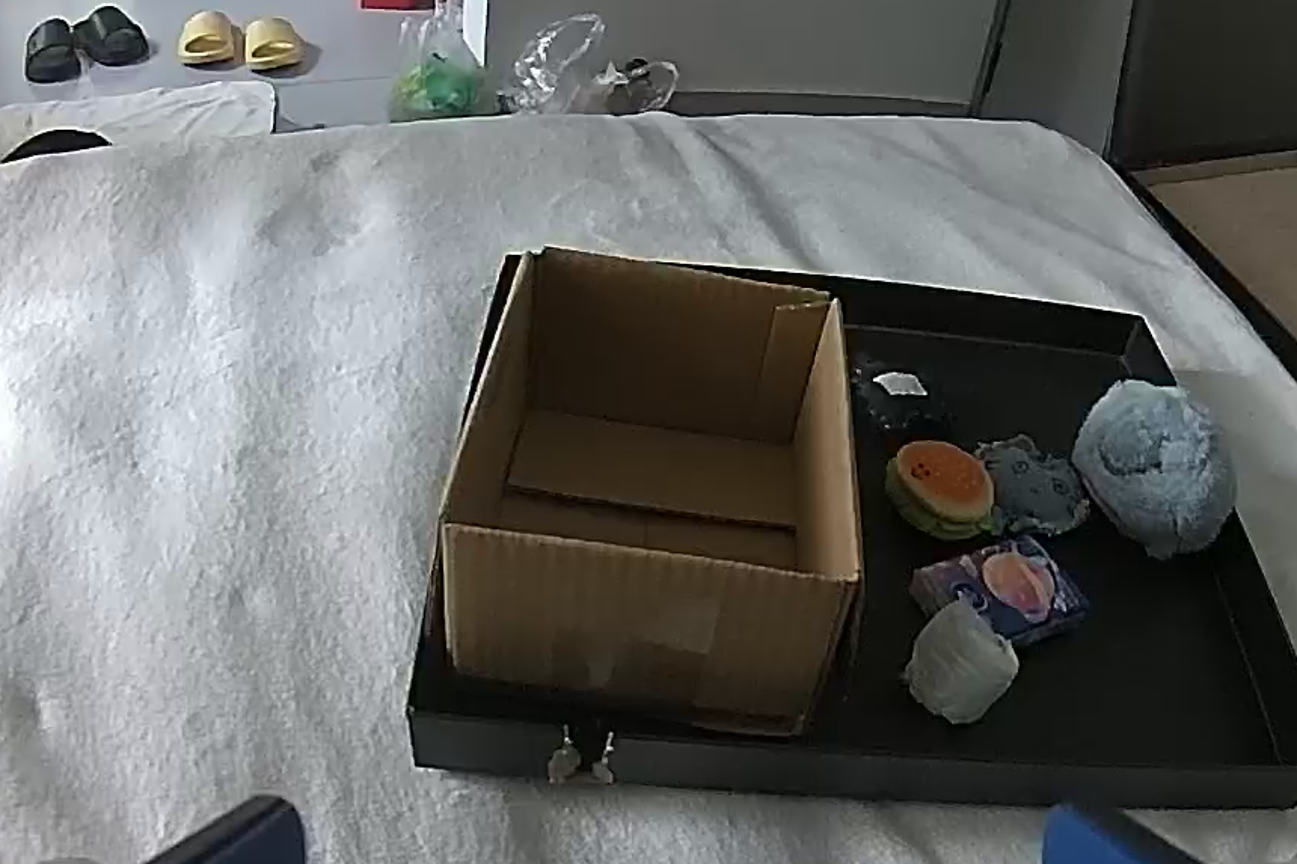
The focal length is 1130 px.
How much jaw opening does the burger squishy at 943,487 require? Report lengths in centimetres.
5.5 centimetres
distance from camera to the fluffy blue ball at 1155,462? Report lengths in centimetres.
54.3 centimetres
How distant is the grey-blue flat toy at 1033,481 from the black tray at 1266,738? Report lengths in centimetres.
18.2 centimetres
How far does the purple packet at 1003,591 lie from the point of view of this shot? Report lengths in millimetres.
508 millimetres
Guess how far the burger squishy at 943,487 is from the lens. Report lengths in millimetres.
545 millimetres
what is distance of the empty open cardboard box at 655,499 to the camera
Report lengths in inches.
21.1 inches
